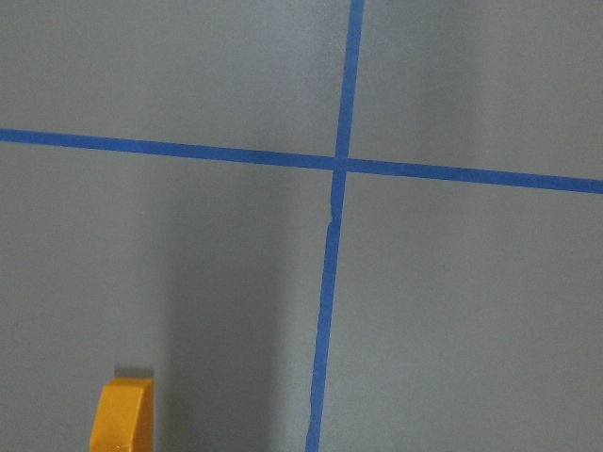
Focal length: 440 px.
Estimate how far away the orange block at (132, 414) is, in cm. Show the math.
Actual size ≈ 4.0 cm
Edges: (96, 414), (153, 414)
Size in the image = 153 - 96 = 57 px
Depth = focal length * actual size / size in the image = 440 * 4.0 / 57 = 30.9 cm
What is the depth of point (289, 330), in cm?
33.1
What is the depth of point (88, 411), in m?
0.341
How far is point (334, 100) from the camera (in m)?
0.328
